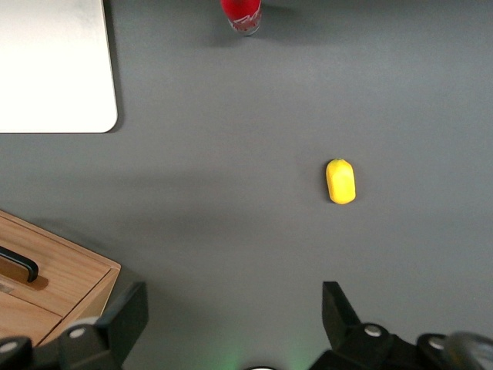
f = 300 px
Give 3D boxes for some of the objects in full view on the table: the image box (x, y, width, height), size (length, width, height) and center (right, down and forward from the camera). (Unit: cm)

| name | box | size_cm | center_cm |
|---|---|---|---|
| yellow block | [326, 159, 30, 45] | [7.7, 4.4, 4.5] | [16.2, -0.9, 52.1] |

